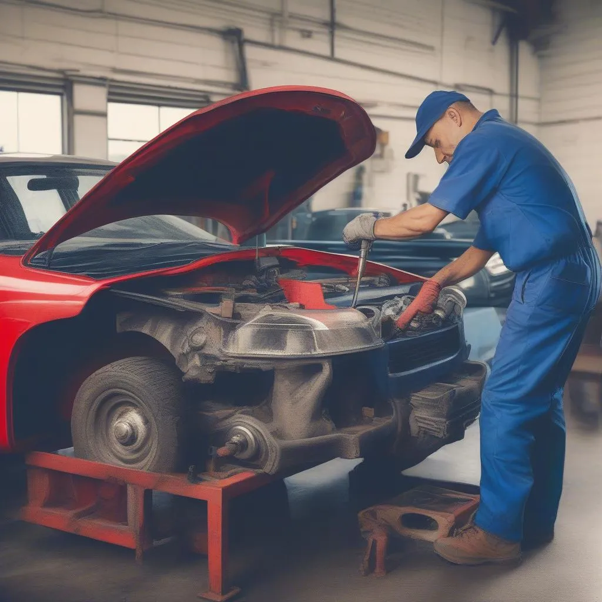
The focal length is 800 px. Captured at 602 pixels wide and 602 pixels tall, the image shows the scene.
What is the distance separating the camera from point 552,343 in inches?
110

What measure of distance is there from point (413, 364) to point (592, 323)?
12.8ft

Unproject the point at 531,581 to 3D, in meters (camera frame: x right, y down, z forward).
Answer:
(0.79, 0.96, 2.72)

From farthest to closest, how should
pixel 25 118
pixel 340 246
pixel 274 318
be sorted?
pixel 25 118
pixel 340 246
pixel 274 318

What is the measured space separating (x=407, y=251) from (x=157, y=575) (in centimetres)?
302

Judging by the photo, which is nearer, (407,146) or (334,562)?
(334,562)

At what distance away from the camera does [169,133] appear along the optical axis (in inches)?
102

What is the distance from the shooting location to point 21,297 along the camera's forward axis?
9.39 ft

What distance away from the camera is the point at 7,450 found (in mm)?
2969

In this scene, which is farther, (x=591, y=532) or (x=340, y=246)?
(x=340, y=246)

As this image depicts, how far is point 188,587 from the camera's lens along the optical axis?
2.64 meters

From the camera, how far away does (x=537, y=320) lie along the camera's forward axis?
9.05 feet

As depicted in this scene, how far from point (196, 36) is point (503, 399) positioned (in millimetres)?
7727

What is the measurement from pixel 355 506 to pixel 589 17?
1230 centimetres

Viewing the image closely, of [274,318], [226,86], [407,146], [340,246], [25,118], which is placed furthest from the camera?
[407,146]

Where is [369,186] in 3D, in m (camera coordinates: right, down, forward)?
(1.04, -1.74, 12.05)

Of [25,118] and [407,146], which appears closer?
[25,118]

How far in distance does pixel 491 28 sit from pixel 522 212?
11.8m

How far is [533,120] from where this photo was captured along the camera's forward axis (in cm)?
1432

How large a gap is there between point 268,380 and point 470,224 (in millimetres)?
5942

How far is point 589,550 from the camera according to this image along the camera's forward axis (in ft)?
9.87

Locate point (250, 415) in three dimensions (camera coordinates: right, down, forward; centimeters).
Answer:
(-17, 39, 270)

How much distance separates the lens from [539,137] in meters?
14.5
